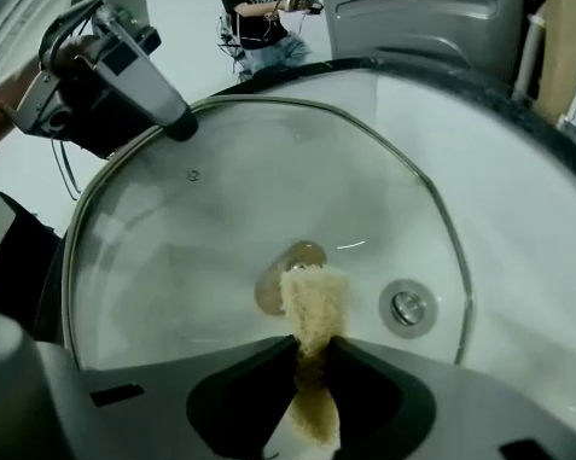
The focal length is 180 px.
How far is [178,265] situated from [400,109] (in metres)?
0.278

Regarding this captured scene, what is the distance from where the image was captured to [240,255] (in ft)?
0.565

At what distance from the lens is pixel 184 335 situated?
0.133m

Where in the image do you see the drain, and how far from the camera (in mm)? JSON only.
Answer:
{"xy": [406, 304], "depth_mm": 140}

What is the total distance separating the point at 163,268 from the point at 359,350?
0.176m

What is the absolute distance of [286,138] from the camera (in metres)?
0.204

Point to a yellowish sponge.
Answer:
(312, 307)

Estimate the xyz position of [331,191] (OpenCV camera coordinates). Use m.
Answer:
(0.047, -0.043, 0.198)

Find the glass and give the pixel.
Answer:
(227,209)

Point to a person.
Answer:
[259,6]

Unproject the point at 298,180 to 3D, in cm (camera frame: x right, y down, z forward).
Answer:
(1.1, -5.5, 20.2)

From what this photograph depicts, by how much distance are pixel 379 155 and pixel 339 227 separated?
111mm

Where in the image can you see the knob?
[277,284]

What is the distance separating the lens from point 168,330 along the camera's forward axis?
0.437 feet

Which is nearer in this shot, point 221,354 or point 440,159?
point 221,354

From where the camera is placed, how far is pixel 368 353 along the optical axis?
0.069m

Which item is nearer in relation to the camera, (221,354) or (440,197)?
(221,354)

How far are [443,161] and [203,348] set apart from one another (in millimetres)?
276

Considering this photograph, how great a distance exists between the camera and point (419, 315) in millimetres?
133

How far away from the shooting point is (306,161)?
20.5cm

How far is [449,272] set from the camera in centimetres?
14.4

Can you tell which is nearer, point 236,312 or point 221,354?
point 221,354
